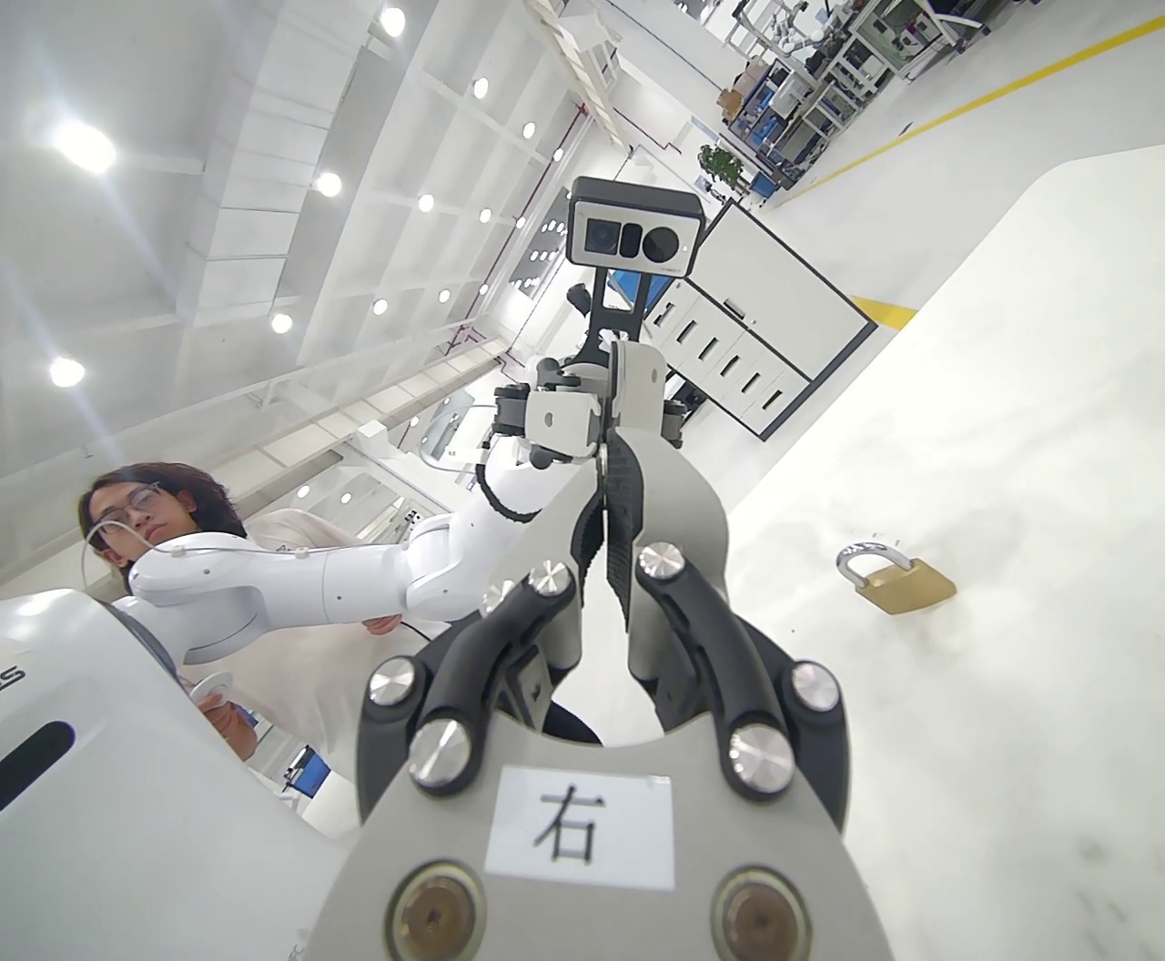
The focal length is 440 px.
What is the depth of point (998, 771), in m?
0.169
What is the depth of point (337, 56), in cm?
253.2
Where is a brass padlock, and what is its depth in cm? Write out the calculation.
Location: (907, 585)
Opposite edges: (846, 547), (931, 605)
Apparent span = sqrt((931 - 846)^2 + (605 - 547)^2) = 103 px
Real span: about 5.8 cm
Distance = focal length * real span / apparent span = 440 * 5.8 / 103 = 24.8 cm
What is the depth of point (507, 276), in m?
5.691
